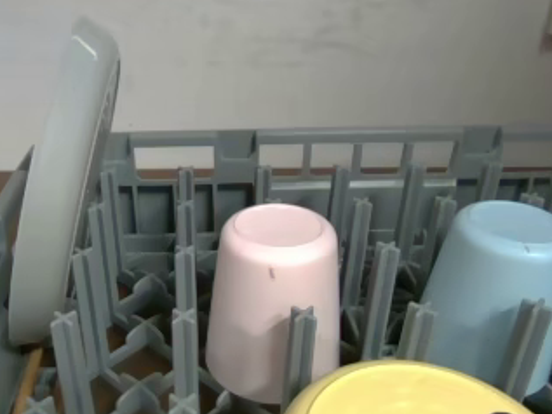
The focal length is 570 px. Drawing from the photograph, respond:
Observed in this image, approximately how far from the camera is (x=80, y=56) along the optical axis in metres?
0.250

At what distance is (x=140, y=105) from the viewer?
590mm

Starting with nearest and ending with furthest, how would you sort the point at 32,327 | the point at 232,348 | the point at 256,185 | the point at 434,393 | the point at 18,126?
the point at 434,393 → the point at 32,327 → the point at 232,348 → the point at 256,185 → the point at 18,126

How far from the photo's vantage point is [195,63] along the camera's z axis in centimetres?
57.9

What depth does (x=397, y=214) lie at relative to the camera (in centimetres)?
46.1

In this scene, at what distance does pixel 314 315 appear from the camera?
274mm

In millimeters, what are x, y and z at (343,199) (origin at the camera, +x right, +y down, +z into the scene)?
(50, -5, 437)

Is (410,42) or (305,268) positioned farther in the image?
(410,42)

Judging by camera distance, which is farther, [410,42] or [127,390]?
[410,42]

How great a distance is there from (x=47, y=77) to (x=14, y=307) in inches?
15.30

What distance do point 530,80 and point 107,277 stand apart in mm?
492

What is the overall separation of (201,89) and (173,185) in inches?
7.40

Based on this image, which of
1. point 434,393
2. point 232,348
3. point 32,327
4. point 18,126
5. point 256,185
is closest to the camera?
point 434,393

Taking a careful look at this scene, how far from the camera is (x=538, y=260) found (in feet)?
0.911

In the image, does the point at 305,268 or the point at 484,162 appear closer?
the point at 305,268

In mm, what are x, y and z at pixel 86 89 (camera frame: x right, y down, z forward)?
(-84, -52, 245)

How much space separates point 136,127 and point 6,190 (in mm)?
278

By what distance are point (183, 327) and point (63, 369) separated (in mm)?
60

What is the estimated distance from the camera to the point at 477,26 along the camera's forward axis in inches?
23.51

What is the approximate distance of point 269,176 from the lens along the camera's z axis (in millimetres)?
444

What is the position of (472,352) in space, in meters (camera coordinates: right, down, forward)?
(0.099, 0.075, 0.299)

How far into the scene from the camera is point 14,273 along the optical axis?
0.235 meters

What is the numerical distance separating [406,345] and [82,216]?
0.548 feet
